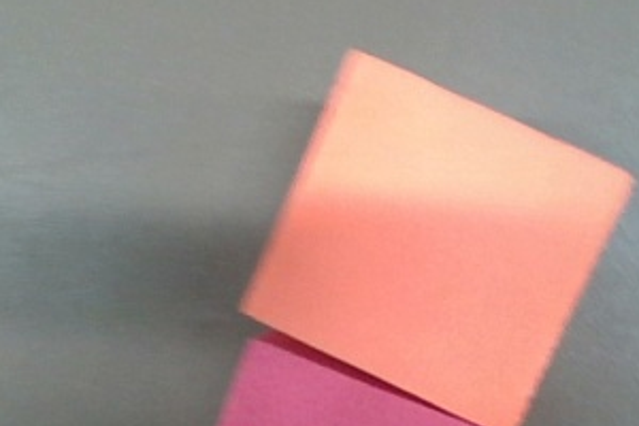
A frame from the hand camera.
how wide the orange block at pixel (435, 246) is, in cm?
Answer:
Best guess: 6.1 centimeters.
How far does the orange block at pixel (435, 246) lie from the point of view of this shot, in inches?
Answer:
About 6.5 inches.
